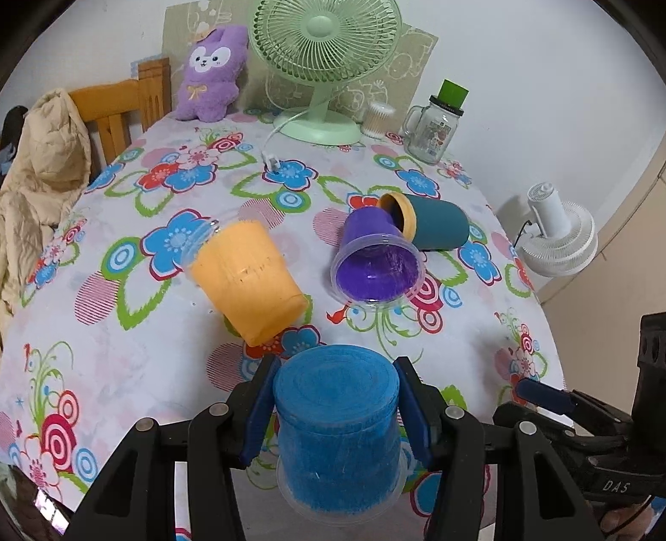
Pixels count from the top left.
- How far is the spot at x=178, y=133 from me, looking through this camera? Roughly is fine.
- approx. 38 centimetres
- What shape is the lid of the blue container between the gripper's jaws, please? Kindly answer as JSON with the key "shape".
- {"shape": "round"}
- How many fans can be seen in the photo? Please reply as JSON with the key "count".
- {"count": 2}
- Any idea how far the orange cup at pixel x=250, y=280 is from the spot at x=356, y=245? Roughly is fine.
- approx. 8 centimetres
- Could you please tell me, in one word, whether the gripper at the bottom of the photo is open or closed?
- Open
